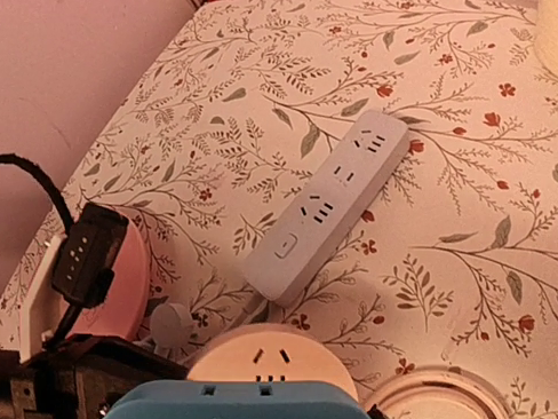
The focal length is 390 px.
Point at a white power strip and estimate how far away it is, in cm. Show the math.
Position in the image: (310, 230)
Opposite edges: (305, 186), (353, 225)
Size in the image = sqrt((353 - 305)^2 + (225 - 186)^2) = 62 px
Real size ≈ 4.7 cm
Depth = focal length * real size / size in the image = 390 * 4.7 / 62 = 29.6 cm
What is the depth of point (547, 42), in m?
0.228
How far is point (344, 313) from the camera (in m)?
0.267
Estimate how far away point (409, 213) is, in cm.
27.3
